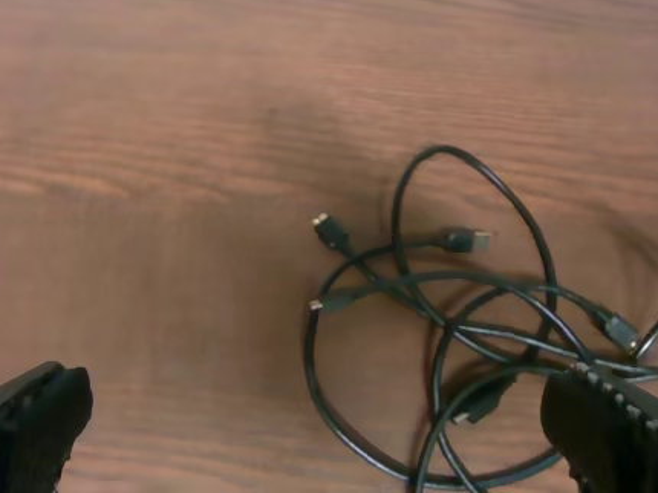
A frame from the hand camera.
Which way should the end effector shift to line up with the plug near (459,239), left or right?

Should be right.

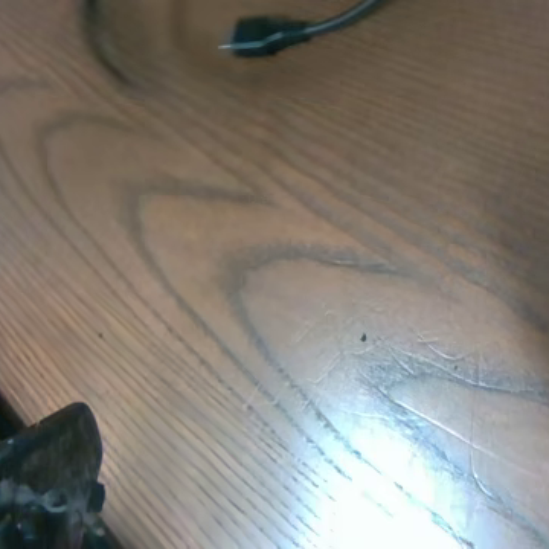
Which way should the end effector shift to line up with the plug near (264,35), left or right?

Should be left.

